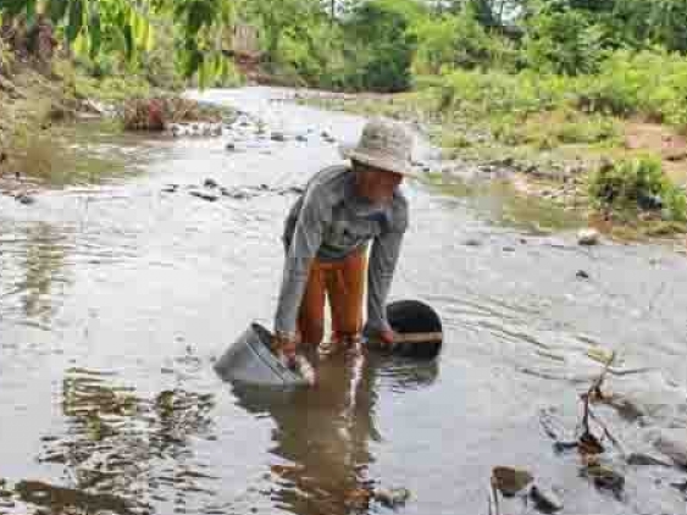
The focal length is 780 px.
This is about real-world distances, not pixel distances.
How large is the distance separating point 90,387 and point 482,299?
132 inches

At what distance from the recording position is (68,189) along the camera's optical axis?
8799 millimetres

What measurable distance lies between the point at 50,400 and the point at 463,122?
17.7 metres

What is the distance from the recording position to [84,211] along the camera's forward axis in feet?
25.7

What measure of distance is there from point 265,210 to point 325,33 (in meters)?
39.0

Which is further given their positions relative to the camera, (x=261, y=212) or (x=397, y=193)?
(x=261, y=212)

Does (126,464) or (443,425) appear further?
(443,425)

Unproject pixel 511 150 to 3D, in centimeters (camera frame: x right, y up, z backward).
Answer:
(305, 194, -1418)

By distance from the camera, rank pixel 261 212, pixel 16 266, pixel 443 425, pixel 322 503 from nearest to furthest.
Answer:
pixel 322 503 → pixel 443 425 → pixel 16 266 → pixel 261 212

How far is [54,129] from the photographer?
13.1m

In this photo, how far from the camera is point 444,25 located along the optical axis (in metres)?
34.1

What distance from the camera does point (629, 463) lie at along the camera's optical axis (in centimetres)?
363

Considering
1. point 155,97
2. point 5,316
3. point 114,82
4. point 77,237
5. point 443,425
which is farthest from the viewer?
point 114,82

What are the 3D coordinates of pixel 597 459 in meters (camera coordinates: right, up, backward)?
(1.18, -0.94, -3.65)

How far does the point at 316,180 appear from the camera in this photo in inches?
154

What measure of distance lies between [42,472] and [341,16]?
52469mm

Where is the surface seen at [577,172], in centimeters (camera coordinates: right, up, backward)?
(348, 126, -1161)

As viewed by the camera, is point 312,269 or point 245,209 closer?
point 312,269

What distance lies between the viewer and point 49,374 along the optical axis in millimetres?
3951

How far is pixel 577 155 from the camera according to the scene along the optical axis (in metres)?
12.6

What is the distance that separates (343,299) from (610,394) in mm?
1607

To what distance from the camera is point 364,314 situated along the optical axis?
5.69m

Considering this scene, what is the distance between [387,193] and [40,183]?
20.5 ft
